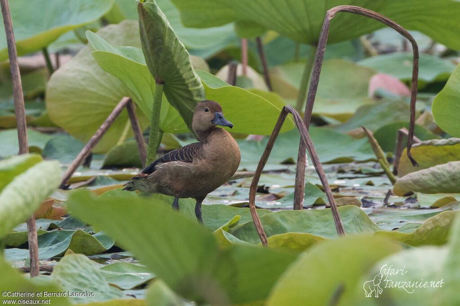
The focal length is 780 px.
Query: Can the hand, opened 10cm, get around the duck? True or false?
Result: False
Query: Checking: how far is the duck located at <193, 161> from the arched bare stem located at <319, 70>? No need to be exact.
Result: Approximately 37cm
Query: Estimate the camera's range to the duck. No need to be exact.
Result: Approximately 189cm
